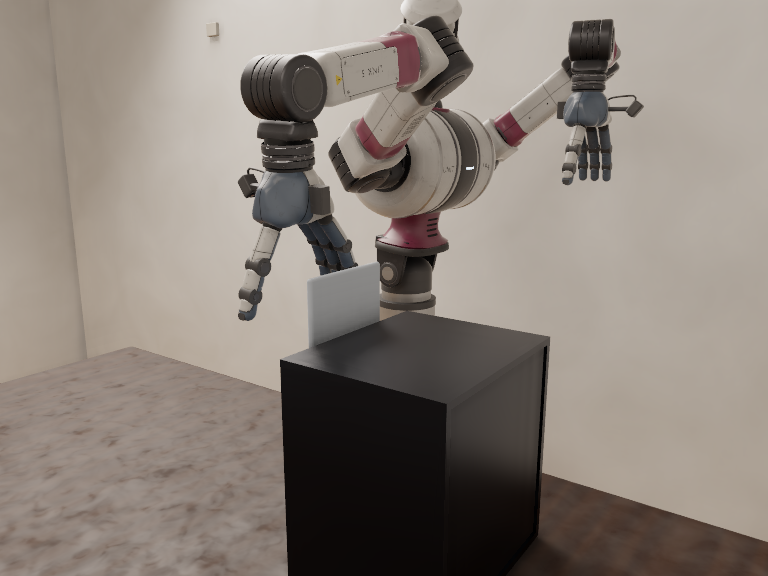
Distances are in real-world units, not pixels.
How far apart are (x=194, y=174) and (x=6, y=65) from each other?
3.938ft

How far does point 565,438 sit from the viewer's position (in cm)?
197.2

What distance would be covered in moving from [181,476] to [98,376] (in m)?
0.507

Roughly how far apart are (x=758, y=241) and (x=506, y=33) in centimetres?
88.2

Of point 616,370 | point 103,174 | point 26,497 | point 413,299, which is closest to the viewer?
point 26,497

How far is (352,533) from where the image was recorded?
65.3 cm

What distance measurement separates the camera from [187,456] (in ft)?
3.293

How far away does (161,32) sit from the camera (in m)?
2.711

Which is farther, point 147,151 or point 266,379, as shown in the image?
point 147,151

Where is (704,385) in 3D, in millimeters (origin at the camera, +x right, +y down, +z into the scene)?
(854, 260, 1709)

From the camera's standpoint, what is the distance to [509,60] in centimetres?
185.6

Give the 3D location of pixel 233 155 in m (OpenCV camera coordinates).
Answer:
(-0.608, -0.536, 2.594)

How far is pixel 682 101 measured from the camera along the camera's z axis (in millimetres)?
1615

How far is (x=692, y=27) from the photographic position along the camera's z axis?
1.573 metres

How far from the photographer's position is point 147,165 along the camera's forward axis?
2934mm

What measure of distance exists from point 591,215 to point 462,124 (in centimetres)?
59.8

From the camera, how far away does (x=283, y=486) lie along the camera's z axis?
91.7cm

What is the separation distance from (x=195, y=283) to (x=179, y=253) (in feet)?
0.528

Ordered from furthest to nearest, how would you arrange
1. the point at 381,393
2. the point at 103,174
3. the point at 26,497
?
1. the point at 103,174
2. the point at 26,497
3. the point at 381,393

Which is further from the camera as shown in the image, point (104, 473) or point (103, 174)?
point (103, 174)

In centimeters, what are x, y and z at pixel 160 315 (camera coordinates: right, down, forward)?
(-107.6, 13.2, 308.9)

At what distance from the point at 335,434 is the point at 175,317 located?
2.557 m

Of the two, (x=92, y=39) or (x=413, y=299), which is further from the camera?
(x=92, y=39)
